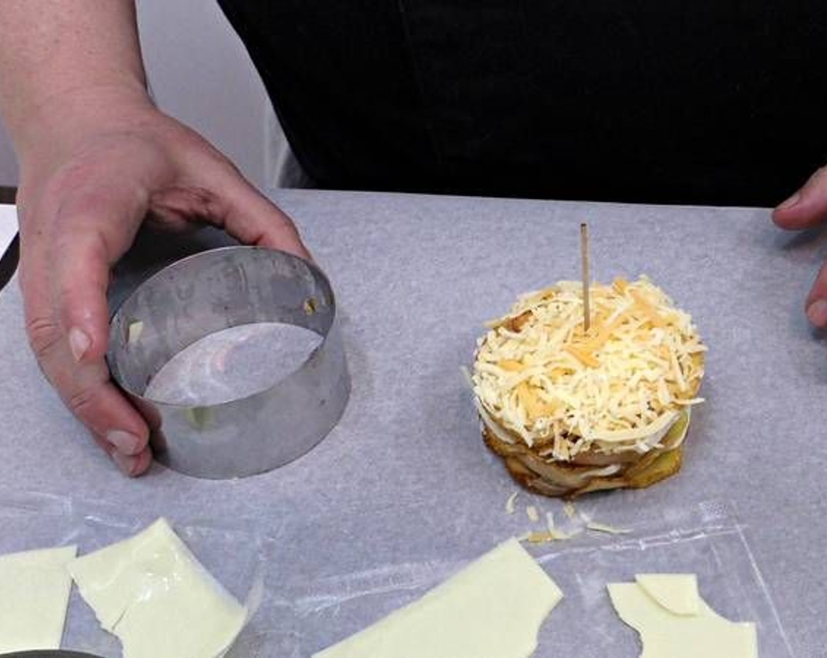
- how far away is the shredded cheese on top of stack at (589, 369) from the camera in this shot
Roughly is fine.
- It's 687mm away.
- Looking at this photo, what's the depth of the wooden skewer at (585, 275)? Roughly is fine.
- About 693mm from the camera.
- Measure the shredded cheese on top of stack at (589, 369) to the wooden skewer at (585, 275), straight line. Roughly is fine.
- roughly 38mm
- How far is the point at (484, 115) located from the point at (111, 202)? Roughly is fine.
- Roughly 181mm in a straight line.
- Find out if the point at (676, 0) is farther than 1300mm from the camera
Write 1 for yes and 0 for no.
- 0
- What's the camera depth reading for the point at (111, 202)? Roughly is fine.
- It's roughly 750mm from the lens.
